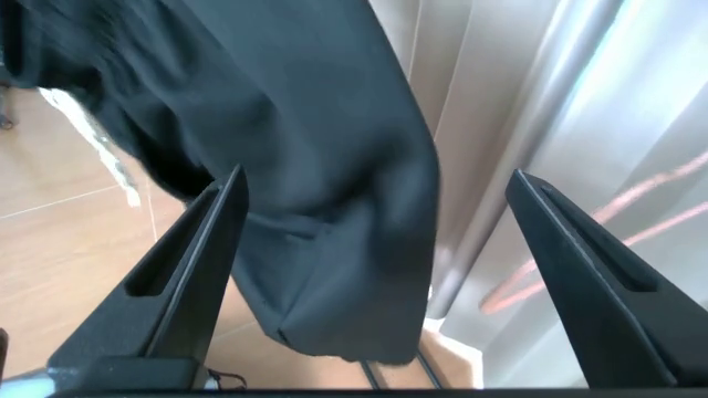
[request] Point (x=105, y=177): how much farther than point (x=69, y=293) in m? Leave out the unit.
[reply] 0.317
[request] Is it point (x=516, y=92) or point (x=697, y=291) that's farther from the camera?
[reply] point (x=516, y=92)
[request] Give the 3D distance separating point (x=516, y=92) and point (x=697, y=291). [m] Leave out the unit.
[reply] 0.364
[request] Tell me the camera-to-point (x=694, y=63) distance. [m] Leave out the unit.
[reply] 0.367
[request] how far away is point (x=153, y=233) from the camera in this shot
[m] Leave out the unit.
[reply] 1.229
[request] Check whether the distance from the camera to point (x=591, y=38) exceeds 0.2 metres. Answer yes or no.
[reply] yes
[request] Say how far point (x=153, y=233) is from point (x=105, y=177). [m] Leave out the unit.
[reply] 0.379
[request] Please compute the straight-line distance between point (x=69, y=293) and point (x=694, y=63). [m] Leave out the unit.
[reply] 1.470
